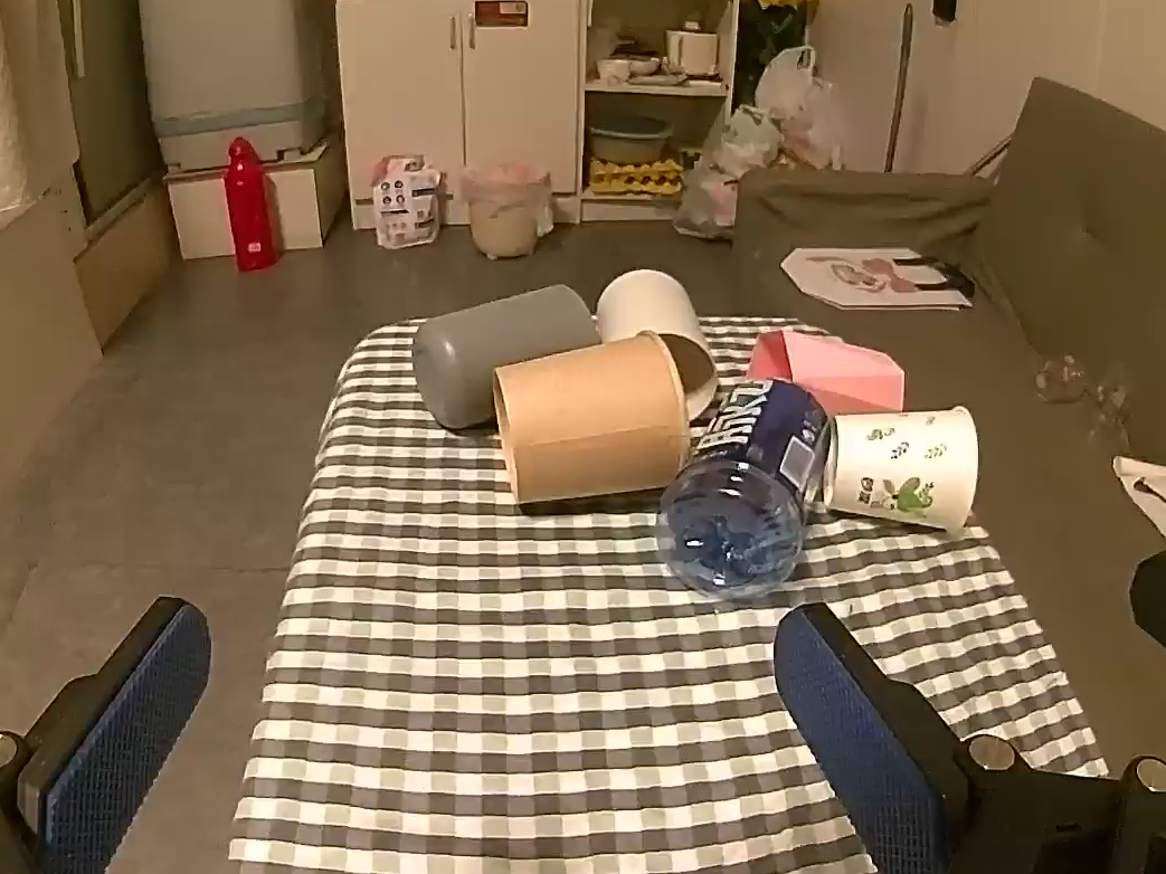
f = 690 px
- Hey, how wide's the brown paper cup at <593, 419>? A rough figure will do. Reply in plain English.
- Edge to edge, the brown paper cup at <593, 419> spans 9 cm.
